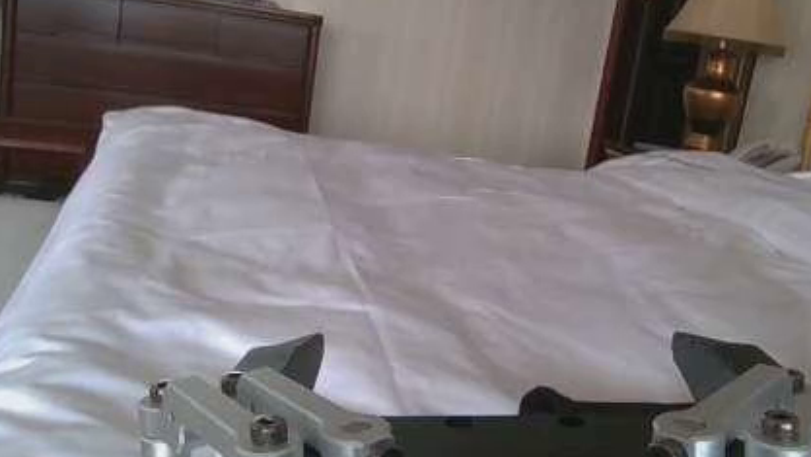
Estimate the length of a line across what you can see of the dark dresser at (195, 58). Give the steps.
Physical size ≈ 113.8 cm
Edges: (5, 42), (313, 69)
Size in the image = √((313 − 5)² + (69 − 42)²) = 309 px
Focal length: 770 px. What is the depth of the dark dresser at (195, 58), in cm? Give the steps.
Distance from the camera = focal length × physical size ÷ size in the image = 770 × 113.8 ÷ 309 = 283.6 cm
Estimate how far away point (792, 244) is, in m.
1.354
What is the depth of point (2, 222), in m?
1.357
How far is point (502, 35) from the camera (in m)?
3.917
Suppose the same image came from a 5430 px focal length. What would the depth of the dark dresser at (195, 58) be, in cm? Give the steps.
Distance from the camera = focal length × physical size ÷ size in the image = 5430 × 113.8 ÷ 309 = 1999.8 cm
